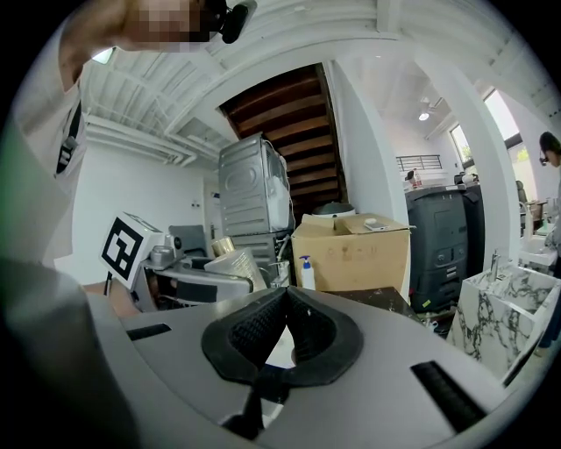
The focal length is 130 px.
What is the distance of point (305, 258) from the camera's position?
543 millimetres

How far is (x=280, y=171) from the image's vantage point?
4.067 feet

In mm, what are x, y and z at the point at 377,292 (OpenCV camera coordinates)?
(401, 301, 467)

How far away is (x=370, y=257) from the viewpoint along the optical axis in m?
0.488

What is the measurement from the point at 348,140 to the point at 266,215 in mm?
1399

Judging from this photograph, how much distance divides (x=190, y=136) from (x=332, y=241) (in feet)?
7.193

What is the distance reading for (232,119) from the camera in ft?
4.693

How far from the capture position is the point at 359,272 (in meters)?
0.511

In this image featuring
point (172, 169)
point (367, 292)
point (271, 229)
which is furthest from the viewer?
point (172, 169)

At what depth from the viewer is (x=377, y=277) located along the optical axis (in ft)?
1.604

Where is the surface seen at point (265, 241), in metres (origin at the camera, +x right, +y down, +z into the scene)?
(-0.146, 0.137, 0.967)

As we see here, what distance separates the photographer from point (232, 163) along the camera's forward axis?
106.2 centimetres

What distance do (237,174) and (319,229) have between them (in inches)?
31.87

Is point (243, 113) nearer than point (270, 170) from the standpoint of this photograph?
No

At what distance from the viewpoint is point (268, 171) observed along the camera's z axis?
1.019 meters

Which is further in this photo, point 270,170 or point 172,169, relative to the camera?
point 172,169

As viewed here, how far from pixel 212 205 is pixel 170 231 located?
1.165 m

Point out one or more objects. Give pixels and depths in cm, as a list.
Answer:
- bottle (230, 262): 14.7 cm
